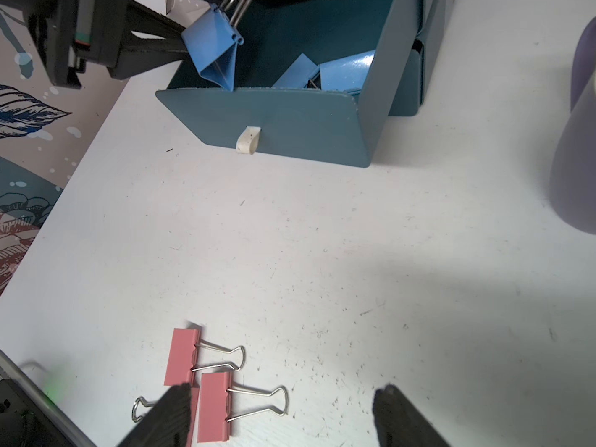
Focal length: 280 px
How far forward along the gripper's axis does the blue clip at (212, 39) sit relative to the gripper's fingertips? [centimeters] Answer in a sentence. The approach-axis offset between the TCP and the blue clip at (212, 39) is 15.6 centimeters.
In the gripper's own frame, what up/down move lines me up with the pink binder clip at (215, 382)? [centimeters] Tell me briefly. You'd move 14.0 centimeters down.
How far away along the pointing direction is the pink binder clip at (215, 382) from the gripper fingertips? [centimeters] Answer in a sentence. To be level with the pink binder clip at (215, 382), the gripper must still advance 11.4 centimeters.
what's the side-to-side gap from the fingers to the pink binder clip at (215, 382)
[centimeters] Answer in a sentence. Seen from the wrist camera, the pink binder clip at (215, 382) is offset from the fingertips by 6.0 centimeters left.
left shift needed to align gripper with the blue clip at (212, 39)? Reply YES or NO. YES
